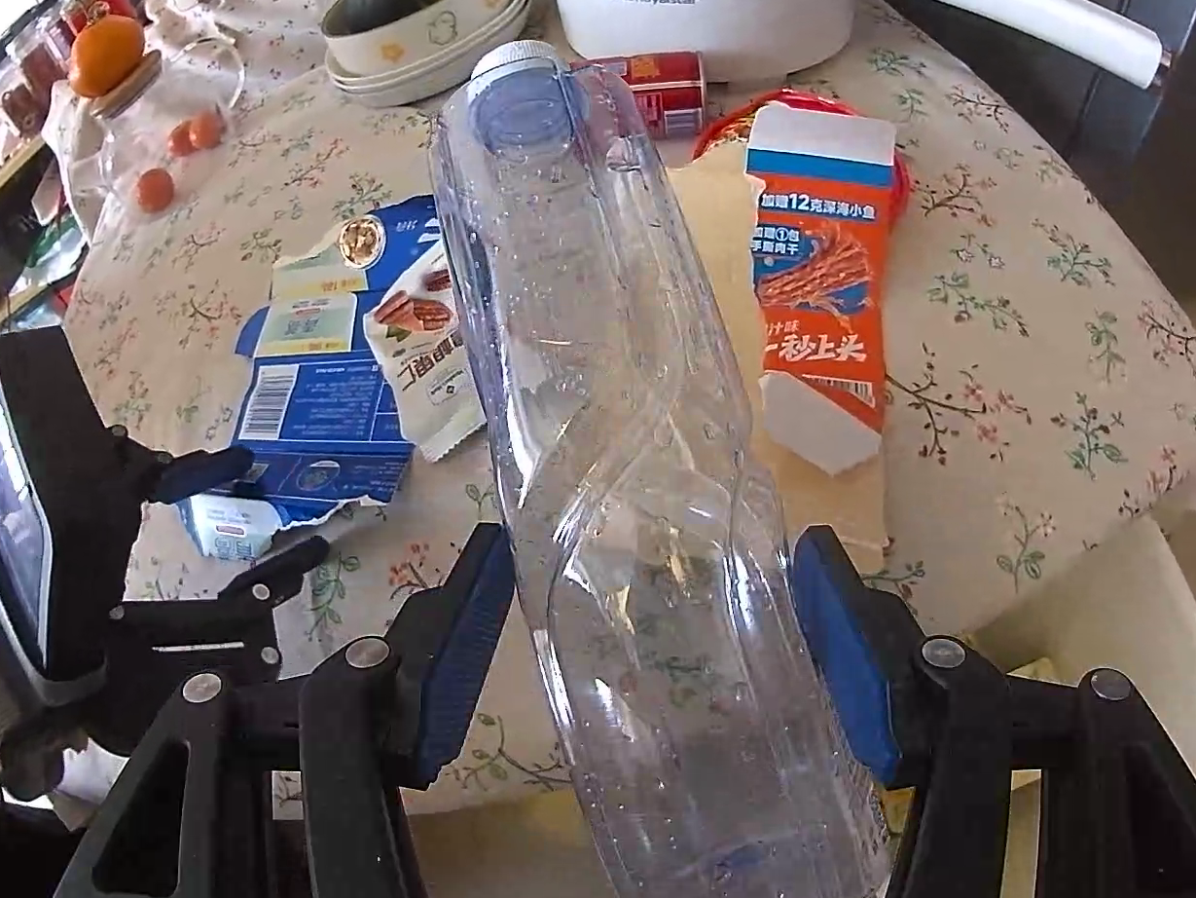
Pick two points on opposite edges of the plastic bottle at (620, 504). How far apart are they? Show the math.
Real span ≈ 5.2 cm
Opposite edges: (513, 539), (753, 463)
Span in the image = √((753 - 513)² + (539 - 463)²) = 252 px
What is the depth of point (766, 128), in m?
0.240
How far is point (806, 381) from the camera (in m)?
0.240
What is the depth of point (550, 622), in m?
0.111
